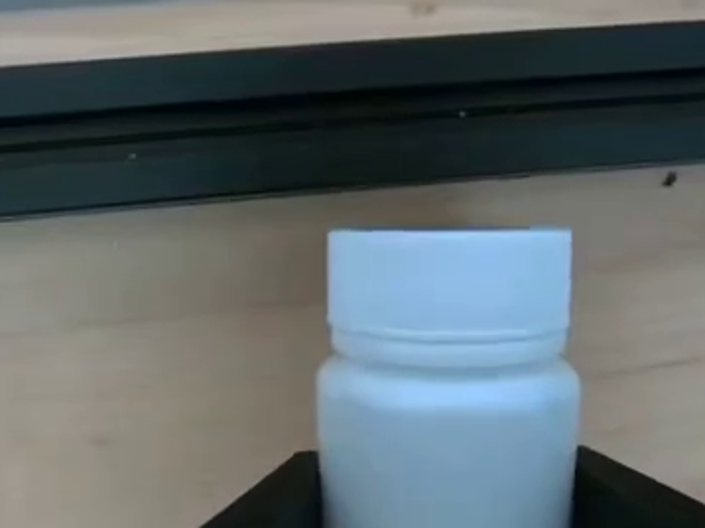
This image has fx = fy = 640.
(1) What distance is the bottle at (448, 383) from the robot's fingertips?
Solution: 3.2 centimeters away.
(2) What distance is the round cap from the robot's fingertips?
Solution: 4.1 centimeters away.
